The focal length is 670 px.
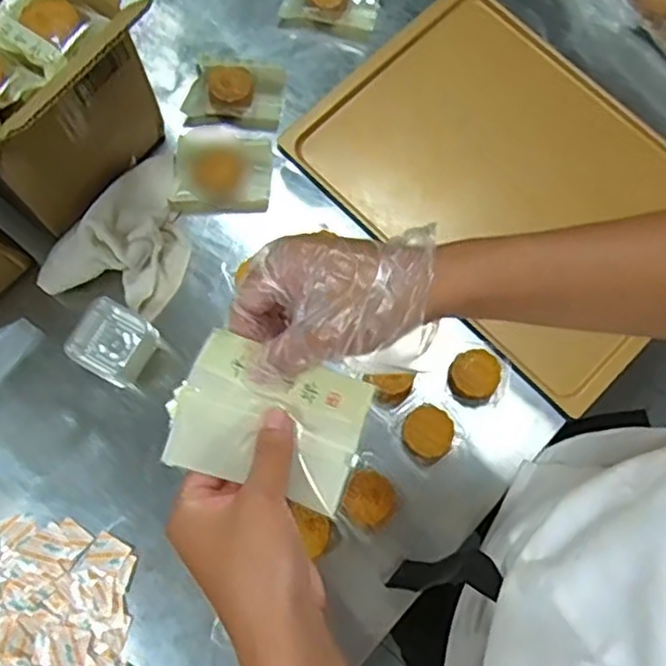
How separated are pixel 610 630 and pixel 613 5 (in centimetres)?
72.4

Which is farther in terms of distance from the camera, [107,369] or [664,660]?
[107,369]

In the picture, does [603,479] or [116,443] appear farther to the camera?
[116,443]

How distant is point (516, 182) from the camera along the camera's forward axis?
777 mm

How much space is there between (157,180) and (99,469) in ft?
1.002

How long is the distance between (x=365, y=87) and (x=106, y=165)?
0.968 feet

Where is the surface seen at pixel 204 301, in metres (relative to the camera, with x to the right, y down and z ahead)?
(-0.133, -0.033, 0.699)

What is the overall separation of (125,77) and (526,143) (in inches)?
17.43

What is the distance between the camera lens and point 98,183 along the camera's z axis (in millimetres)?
670

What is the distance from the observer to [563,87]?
0.766 metres

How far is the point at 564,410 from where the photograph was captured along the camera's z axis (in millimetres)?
687

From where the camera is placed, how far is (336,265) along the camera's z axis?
1.209 feet

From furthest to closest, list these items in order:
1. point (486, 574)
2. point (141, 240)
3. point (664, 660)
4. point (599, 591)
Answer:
point (141, 240)
point (486, 574)
point (599, 591)
point (664, 660)

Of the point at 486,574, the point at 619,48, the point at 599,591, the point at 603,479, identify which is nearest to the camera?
the point at 599,591

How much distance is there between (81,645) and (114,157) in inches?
18.38

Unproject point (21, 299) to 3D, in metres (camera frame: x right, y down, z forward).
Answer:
(-0.332, -0.036, 0.716)

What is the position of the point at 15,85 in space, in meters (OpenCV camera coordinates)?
(-0.263, -0.206, 0.558)

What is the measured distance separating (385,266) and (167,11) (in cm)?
58.2

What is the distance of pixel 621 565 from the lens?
1.086 feet

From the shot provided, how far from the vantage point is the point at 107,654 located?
24.02 inches

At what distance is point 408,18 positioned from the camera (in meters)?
0.788

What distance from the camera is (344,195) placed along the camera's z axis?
742 millimetres

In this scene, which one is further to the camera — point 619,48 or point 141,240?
point 619,48
